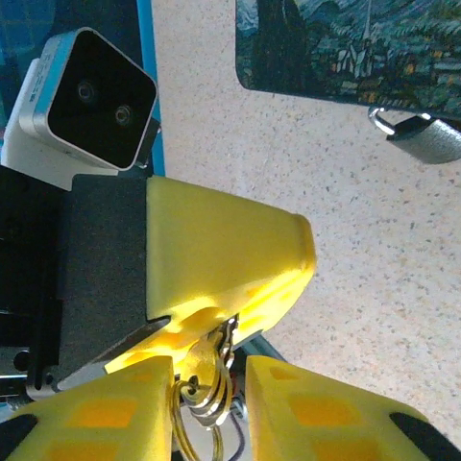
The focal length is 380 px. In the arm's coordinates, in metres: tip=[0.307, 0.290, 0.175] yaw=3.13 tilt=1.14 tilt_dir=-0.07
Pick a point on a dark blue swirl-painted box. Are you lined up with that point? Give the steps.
Dark blue swirl-painted box: pixel (376, 48)
Spot straight below the gripper: (219, 371)
Error right in the picture ~ -0.046 m (as if seen from straight overhead; perspective puts the point's pixel right of the landing spot)
Error up in the picture ~ 0.076 m
Picture right, in the arm's axes = (cos(yaw), sin(yaw)) = (cos(3.13), sin(3.13)) = (-1.000, 0.012)
Picture up, in the arm's axes = (-sin(yaw), cos(yaw)) = (-0.012, -1.000)
Move = error right * picture right + error up * picture up = -0.046 * (-1.000, 0.012) + 0.076 * (-0.012, -1.000) = (0.045, -0.077) m
New position = tip + move = (0.307, 0.290) + (0.045, -0.077) = (0.352, 0.213) m
Distance to move = sqrt(0.045**2 + (-0.077)**2) = 0.089 m
Lined up (within 0.02 m)? 0.089 >= 0.02, so no
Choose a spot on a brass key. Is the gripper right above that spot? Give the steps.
Brass key: pixel (211, 357)
Spot straight below the gripper: (219, 371)
Error right in the picture ~ -0.006 m
Error up in the picture ~ 0.000 m
Picture right, in the arm's axes = (cos(yaw), sin(yaw)) = (cos(3.13), sin(3.13)) = (-1.000, 0.012)
Picture up, in the arm's axes = (-sin(yaw), cos(yaw)) = (-0.012, -1.000)
Move = error right * picture right + error up * picture up = -0.006 * (-1.000, 0.012) + 0.000 * (-0.012, -1.000) = (0.006, 0.000) m
New position = tip + move = (0.307, 0.290) + (0.006, 0.000) = (0.313, 0.290) m
Distance to move = sqrt(0.006**2 + 0.000**2) = 0.006 m
Lined up (within 0.02 m)? 0.006 < 0.02, so yes
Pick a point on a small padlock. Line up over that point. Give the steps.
Small padlock: pixel (431, 138)
Spot straight below the gripper: (219, 371)
Error right in the picture ~ -0.053 m (as if seen from straight overhead; perspective puts the point's pixel right of the landing spot)
Error up in the picture ~ 0.039 m
Picture right, in the arm's axes = (cos(yaw), sin(yaw)) = (cos(3.13), sin(3.13)) = (-1.000, 0.012)
Picture up, in the arm's axes = (-sin(yaw), cos(yaw)) = (-0.012, -1.000)
Move = error right * picture right + error up * picture up = -0.053 * (-1.000, 0.012) + 0.039 * (-0.012, -1.000) = (0.053, -0.040) m
New position = tip + move = (0.307, 0.290) + (0.053, -0.040) = (0.360, 0.250) m
Distance to move = sqrt(0.053**2 + (-0.040)**2) = 0.066 m
Lined up before moving (within 0.02 m)? 0.066 >= 0.02, so no
